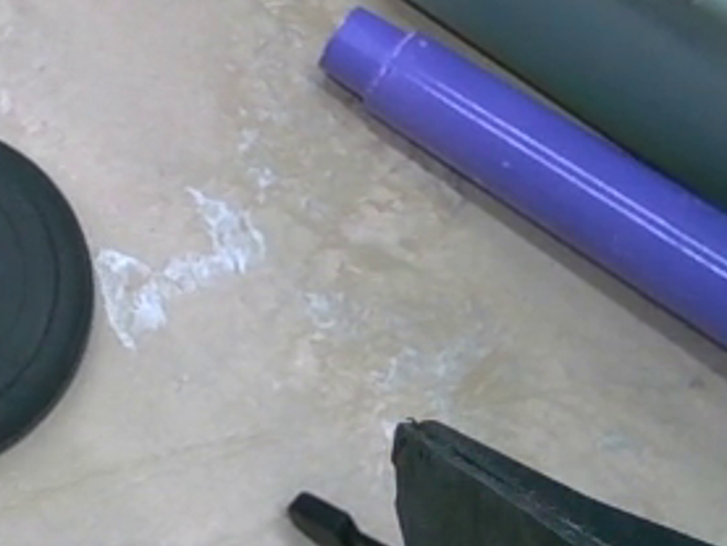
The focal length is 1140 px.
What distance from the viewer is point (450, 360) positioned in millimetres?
376

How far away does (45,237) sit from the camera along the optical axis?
344 mm

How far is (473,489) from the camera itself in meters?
0.126

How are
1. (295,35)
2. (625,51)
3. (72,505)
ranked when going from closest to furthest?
(72,505) < (625,51) < (295,35)

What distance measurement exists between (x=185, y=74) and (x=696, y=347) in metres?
0.187

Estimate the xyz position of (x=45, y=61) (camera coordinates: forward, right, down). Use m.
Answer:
(0.377, -0.108, -0.072)

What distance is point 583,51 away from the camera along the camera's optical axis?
1.234 feet

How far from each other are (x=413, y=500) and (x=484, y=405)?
23.0 cm

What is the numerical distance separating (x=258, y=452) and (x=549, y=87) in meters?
0.159

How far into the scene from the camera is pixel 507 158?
0.379m

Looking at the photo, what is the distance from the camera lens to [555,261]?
39.7cm

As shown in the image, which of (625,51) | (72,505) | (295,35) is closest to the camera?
(72,505)

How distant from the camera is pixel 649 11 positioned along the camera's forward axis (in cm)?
34.0

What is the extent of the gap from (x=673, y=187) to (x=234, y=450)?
15.7 centimetres

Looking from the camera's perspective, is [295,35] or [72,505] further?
[295,35]

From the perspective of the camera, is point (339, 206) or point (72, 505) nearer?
point (72, 505)

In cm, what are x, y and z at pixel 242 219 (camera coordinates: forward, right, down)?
(37.5, -4.0, -1.7)

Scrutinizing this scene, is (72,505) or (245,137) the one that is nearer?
(72,505)

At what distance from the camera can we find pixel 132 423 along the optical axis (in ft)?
1.125

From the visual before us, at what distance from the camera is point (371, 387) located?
367 mm

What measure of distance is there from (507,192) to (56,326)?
15.1 centimetres

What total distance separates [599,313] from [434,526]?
265 millimetres

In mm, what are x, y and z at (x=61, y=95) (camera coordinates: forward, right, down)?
(374, -101, -60)
